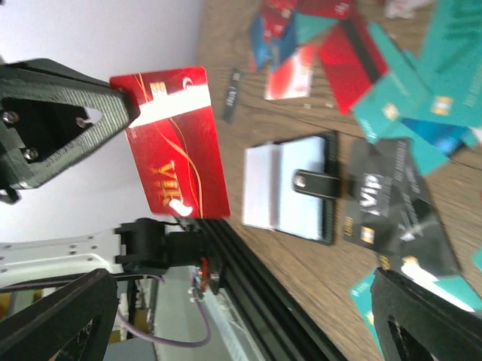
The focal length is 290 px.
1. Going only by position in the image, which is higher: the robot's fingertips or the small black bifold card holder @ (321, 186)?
the small black bifold card holder @ (321, 186)
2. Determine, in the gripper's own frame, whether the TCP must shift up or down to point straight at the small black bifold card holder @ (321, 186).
down
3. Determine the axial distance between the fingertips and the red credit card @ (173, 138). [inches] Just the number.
3.0
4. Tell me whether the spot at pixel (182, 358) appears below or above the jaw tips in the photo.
below
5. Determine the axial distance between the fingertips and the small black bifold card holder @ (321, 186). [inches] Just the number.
6.2
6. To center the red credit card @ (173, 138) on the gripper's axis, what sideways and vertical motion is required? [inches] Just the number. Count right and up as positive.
-1.4, 1.0
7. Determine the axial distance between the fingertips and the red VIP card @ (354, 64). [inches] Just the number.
7.8
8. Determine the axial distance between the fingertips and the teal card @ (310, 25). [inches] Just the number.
10.8
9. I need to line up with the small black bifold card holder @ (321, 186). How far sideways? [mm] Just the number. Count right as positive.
67
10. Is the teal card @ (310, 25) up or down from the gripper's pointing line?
up
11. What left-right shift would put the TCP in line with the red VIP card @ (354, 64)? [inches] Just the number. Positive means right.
3.7
